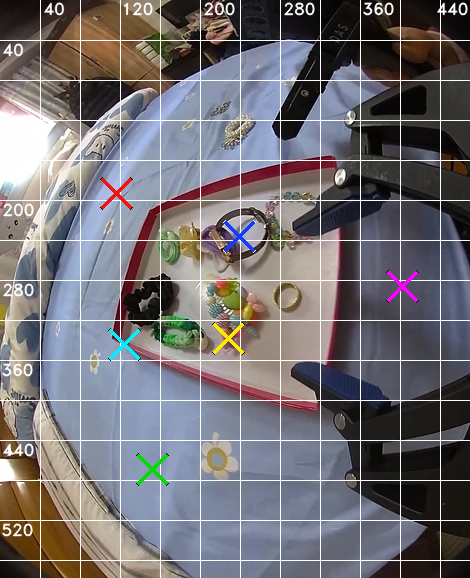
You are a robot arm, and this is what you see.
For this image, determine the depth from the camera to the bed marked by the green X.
About 210mm
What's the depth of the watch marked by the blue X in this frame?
About 233mm
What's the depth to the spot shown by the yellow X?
About 183mm
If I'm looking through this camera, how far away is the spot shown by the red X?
About 505mm
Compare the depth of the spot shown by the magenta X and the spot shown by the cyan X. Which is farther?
The spot shown by the cyan X
